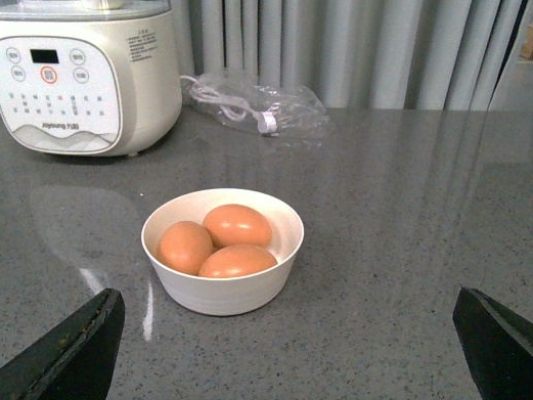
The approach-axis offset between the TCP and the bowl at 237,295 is 0.128 m.
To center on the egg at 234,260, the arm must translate left.
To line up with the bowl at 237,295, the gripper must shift left.
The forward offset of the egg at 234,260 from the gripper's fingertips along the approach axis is 0.145 m.
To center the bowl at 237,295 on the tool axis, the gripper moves 0.015 m to the left and 0.114 m down.
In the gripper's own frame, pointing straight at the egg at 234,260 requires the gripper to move down.
